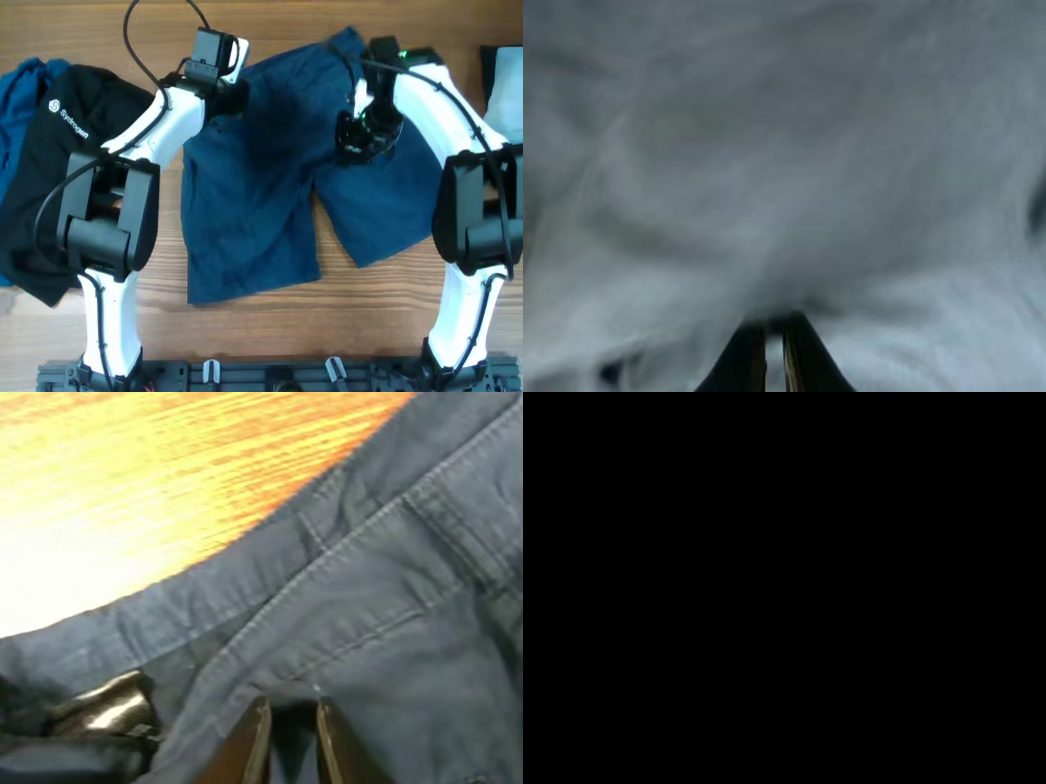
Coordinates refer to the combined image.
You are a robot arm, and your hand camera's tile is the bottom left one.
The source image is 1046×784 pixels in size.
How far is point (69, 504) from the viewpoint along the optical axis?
159mm

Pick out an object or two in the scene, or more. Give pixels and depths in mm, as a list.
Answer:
- shorts [439, 610]: 133 mm

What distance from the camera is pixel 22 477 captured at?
16.2 cm

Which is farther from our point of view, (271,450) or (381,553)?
(271,450)

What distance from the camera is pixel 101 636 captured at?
0.461ft

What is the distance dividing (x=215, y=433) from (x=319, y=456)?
0.05 m

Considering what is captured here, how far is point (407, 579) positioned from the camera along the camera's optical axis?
5.32 inches

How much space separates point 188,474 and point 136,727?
0.342 feet

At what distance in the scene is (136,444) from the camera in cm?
16.1

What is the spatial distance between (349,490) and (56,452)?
5.05 inches

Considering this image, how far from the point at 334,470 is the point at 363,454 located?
1.3 centimetres

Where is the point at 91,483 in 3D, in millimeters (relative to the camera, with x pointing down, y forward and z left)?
(-45, 159, 73)

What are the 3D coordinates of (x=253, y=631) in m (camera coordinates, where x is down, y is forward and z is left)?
(0.017, 0.137, 0.003)

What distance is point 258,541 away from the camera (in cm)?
14.6

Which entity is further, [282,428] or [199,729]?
[282,428]

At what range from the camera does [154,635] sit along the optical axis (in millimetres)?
140

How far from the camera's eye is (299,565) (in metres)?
0.14
